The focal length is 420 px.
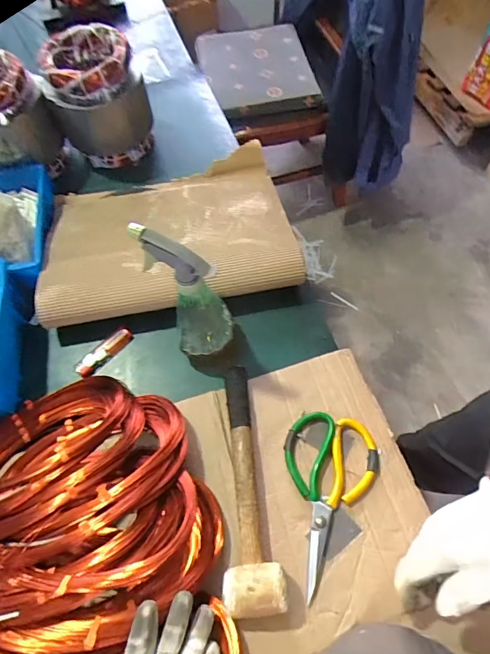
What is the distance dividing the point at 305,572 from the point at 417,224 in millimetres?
1619

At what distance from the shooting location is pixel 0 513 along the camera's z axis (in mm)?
416

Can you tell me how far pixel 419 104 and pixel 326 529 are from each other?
7.632 feet

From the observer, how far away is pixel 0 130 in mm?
631

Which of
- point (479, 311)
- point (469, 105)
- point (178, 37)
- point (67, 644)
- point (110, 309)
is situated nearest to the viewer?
point (67, 644)

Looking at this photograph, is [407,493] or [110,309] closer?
[407,493]

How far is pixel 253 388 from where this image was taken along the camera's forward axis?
52.8 centimetres

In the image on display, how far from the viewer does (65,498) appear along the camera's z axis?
420 millimetres

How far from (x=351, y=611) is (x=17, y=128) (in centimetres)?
77.6

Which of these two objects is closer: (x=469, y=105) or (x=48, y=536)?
(x=48, y=536)

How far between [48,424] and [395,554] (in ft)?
1.401

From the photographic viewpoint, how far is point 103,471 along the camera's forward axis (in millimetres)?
445

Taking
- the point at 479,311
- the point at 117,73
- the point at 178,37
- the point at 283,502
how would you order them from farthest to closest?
the point at 479,311 > the point at 178,37 > the point at 117,73 > the point at 283,502

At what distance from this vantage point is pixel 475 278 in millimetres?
1604

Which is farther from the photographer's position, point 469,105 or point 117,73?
point 469,105

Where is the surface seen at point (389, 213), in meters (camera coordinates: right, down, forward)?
(0.615, -0.485, 1.776)

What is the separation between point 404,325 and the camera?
1.490 meters

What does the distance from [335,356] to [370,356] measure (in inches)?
37.30

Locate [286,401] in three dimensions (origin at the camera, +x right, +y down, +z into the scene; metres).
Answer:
(0.053, 0.094, 0.526)

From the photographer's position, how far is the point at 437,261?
162.5cm

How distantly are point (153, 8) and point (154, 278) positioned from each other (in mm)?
872

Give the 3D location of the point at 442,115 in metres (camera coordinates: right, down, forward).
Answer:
(0.968, -1.033, 2.035)

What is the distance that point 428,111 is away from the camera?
210.2cm
